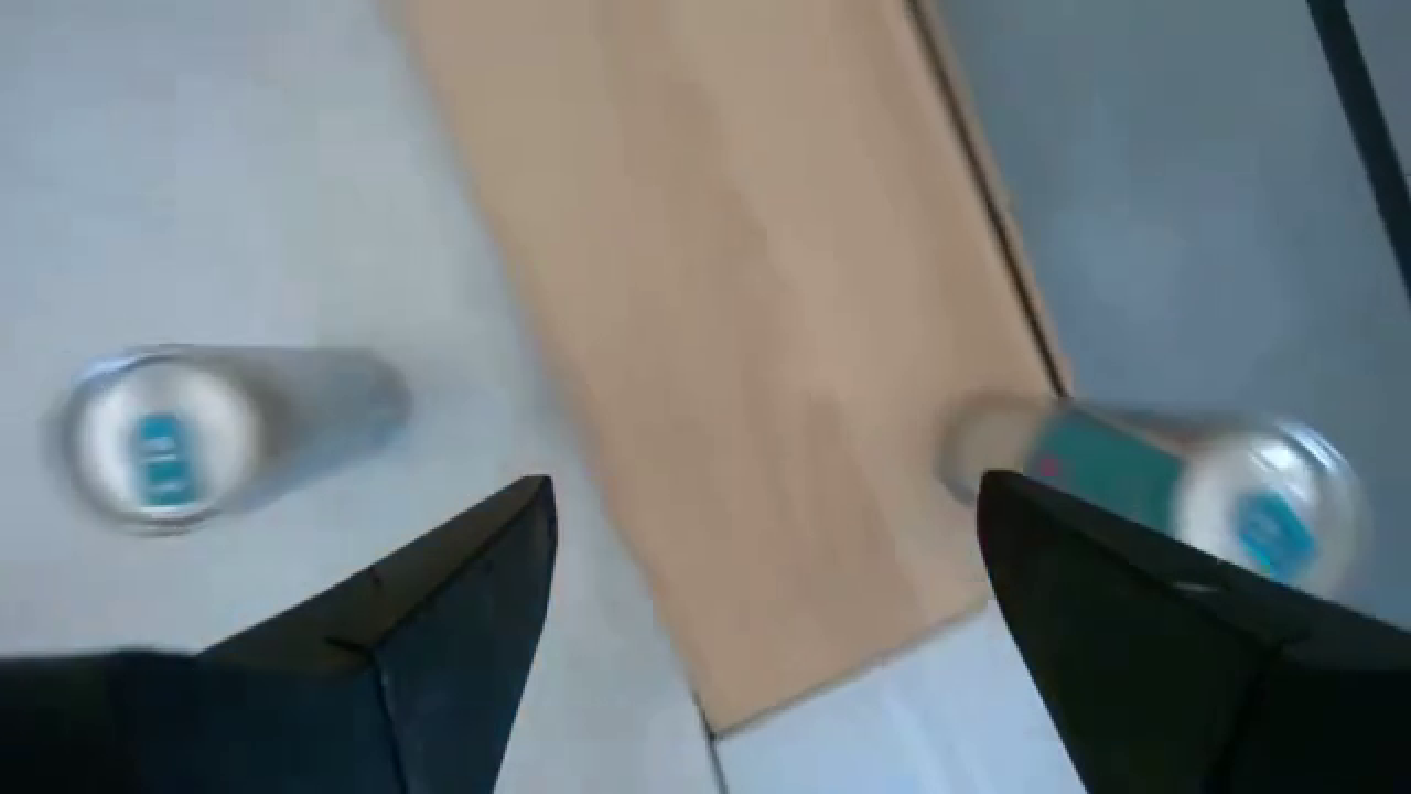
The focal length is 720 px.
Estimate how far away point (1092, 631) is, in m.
0.080
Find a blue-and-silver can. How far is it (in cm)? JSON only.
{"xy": [153, 433], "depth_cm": 18.5}
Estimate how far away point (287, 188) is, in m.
0.314
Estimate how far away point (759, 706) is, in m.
0.305
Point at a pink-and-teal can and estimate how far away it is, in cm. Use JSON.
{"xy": [1193, 486], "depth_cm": 18.5}
